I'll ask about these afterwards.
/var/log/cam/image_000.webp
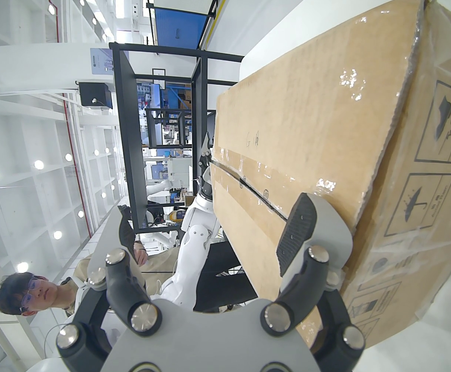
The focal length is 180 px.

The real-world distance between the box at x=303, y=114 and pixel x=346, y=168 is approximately 4.9 cm.
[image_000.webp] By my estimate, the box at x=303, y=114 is 11.7 cm from the camera.
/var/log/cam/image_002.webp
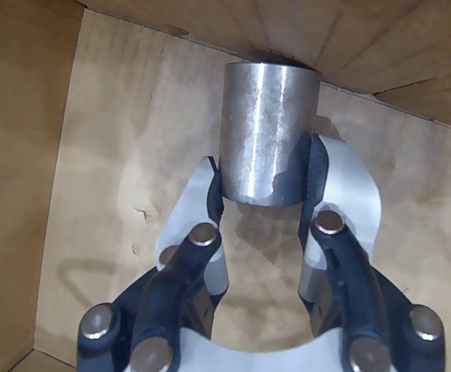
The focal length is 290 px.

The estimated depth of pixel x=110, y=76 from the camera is 15.2 cm.
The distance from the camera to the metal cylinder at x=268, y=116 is 10.7 cm.
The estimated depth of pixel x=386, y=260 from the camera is 14.0 cm.
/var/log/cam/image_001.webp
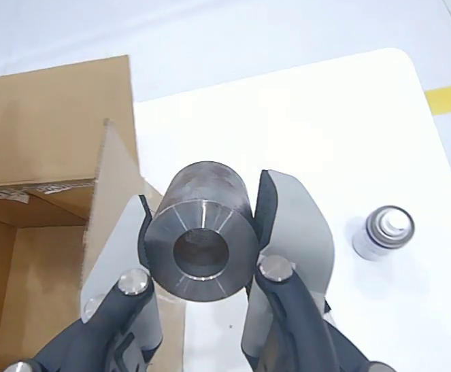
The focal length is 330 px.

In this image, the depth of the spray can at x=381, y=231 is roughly 32.8 cm.
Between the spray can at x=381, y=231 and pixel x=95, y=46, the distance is 156.5 cm.
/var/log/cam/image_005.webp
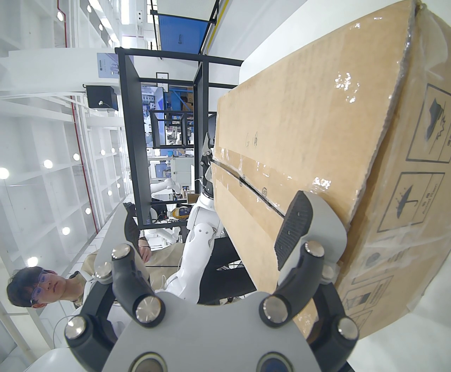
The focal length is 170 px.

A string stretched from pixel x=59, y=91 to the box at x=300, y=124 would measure 417.2 cm.
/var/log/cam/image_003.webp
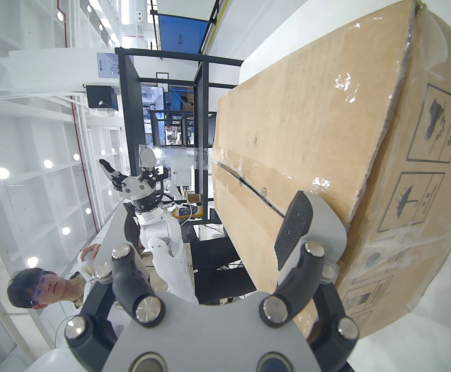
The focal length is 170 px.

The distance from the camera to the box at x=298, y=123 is 11.5 cm.
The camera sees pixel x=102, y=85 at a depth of 291.4 cm.
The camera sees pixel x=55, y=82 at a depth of 266.0 cm.
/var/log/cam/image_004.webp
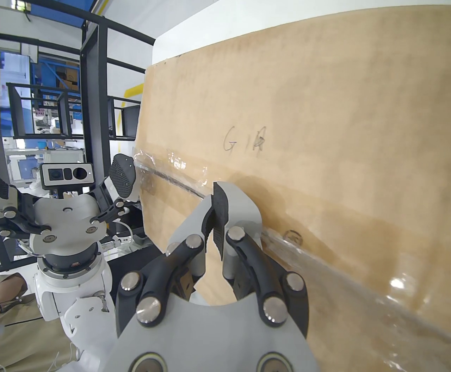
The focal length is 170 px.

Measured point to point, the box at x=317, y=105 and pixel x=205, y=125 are 8.5 cm apart.
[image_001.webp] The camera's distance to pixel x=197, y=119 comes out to 51.4 cm.
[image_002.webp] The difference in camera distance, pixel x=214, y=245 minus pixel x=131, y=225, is -8.5 cm.
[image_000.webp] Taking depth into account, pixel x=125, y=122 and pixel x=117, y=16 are 522.0 cm apart.
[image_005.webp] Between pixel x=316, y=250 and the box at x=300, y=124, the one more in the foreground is pixel x=316, y=250.
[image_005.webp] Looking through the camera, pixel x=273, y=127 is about 15.0 cm away.
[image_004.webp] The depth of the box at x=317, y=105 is 8.4 cm.
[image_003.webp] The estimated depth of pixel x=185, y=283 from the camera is 48.5 cm.
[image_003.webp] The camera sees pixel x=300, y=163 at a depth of 11.4 cm.
